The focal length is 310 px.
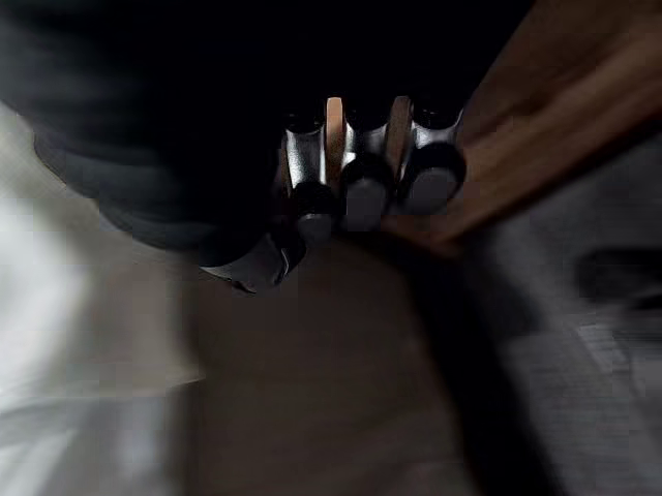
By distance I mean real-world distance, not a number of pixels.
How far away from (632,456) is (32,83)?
630 millimetres

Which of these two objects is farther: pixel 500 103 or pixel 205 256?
pixel 500 103

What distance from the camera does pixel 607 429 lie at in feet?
1.36

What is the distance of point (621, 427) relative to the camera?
0.41 metres

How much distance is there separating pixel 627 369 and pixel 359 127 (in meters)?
0.54

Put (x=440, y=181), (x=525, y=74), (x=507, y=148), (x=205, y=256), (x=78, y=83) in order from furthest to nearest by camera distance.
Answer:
(x=507, y=148) → (x=525, y=74) → (x=440, y=181) → (x=205, y=256) → (x=78, y=83)

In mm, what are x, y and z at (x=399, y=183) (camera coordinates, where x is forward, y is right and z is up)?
(102, 25, 25)

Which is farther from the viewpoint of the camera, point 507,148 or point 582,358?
point 582,358

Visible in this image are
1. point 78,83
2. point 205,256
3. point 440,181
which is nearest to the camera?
point 78,83

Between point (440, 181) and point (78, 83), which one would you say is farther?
point (440, 181)

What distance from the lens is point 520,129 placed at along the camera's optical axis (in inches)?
11.45

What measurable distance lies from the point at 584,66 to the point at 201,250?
33.4cm

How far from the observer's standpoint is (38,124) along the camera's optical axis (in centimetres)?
4.4

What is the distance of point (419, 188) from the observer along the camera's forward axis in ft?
0.32

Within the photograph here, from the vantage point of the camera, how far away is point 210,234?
67mm

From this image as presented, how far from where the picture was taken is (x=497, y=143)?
0.30m

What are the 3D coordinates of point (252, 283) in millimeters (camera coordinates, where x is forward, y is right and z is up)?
(93, -21, -7)

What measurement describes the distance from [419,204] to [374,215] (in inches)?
0.59

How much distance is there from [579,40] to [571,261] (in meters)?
0.36

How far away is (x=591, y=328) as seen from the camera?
447mm

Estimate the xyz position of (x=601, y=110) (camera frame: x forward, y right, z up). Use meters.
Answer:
(0.299, 0.271, 0.146)

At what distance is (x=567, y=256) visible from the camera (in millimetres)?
482
